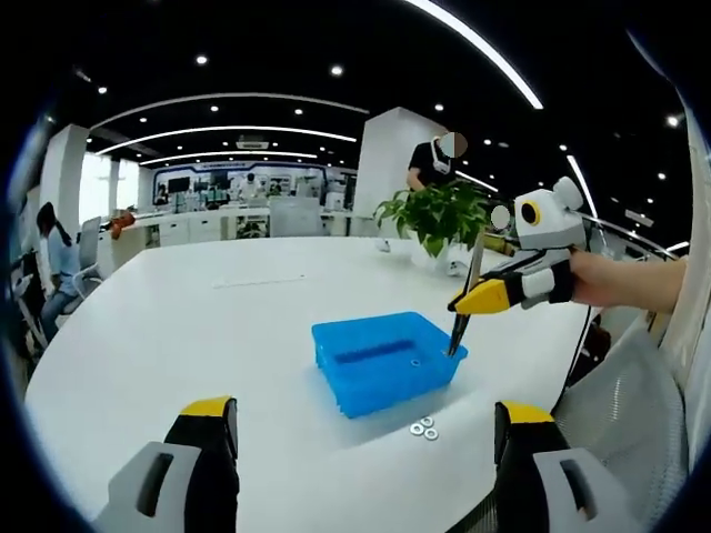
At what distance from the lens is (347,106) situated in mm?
2972

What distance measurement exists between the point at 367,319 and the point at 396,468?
19.4 cm

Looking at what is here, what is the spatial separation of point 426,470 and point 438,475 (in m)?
0.013

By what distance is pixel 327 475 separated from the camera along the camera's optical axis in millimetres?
151

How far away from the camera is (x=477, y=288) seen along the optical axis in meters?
0.190

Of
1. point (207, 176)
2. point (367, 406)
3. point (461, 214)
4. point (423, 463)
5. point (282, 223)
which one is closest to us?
point (423, 463)

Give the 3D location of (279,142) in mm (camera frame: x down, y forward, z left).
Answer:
(-3324, 4300, 2036)

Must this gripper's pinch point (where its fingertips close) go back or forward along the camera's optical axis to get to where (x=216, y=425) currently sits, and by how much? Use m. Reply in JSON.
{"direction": "back", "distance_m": 0.051}

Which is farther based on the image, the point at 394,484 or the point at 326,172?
the point at 326,172

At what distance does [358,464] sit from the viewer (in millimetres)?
167

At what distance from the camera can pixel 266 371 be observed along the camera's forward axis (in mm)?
263

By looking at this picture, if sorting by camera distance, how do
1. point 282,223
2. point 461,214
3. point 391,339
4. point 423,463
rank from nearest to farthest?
point 423,463
point 391,339
point 461,214
point 282,223

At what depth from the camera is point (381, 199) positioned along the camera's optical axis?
2.979m

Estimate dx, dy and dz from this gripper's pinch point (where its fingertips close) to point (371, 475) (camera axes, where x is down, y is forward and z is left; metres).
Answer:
(0.105, 0.041, 0.001)

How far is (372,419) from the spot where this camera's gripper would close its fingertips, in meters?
0.132

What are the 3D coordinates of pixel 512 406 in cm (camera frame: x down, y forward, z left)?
(5.7, 8.6, -6.9)

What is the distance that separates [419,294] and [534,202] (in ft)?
1.330

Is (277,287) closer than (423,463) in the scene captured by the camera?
No

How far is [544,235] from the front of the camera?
0.187 meters

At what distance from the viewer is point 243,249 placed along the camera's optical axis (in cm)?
79.1

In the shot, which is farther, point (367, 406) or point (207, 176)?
point (207, 176)

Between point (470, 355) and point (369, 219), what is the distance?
2.908 m

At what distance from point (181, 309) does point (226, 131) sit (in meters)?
5.417

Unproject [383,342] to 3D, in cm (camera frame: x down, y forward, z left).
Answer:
(8.0, 33.9, -2.2)

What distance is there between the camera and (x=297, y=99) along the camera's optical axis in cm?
270.4

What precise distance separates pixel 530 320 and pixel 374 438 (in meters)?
0.521

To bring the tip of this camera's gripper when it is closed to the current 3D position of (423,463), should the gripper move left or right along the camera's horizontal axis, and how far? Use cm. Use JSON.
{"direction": "right", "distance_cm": 4.8}
